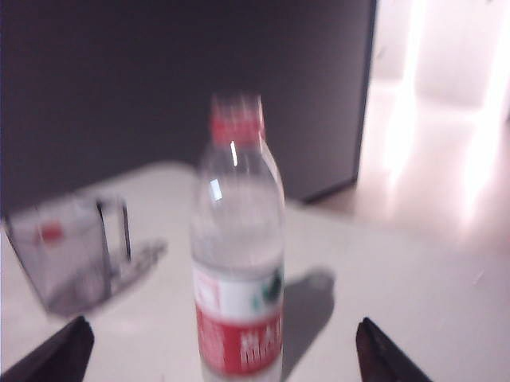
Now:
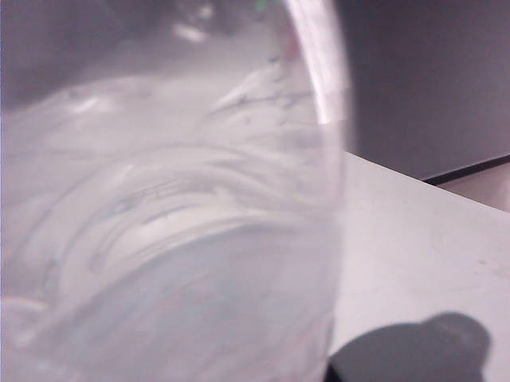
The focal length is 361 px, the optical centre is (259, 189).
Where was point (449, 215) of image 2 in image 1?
[312, 223]
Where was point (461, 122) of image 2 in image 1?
[315, 156]
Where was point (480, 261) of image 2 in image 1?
[330, 245]
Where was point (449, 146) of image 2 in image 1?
[308, 176]
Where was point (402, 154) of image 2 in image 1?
hidden
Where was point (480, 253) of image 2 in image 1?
[329, 241]
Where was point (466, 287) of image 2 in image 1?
[324, 259]
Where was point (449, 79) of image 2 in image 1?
[302, 123]
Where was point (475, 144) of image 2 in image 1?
[326, 172]
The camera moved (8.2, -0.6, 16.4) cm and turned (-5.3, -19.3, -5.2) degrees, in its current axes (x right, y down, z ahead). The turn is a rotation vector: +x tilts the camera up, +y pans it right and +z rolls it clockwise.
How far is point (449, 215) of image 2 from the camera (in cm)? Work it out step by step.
Match in image 1: (312, 223)
Lens distortion: small
Corrected for the turn = (312, 223) rotated by (5.3, 19.3, 5.2) degrees = (445, 202)
Parallax in y = 202 - 215 = -13 px
Pixels from centre = 202 - 189 = 13 px
Depth = (focal length × move down - pixels from centre × move ahead) / parallax = (361 × (-0.6) - 13 × 16.4) / (-13) = (-216.6 - 213.2) / (-13) = -429.8 / (-13) = 33.1 cm
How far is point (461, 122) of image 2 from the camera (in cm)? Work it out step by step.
Match in image 1: (315, 156)
Lens distortion: small
Corrected for the turn = (315, 156) rotated by (5.3, 19.3, 5.2) degrees = (459, 127)
Parallax in y = 127 - 122 = 5 px, too small to triangulate
Depth ≈ 172.2 cm
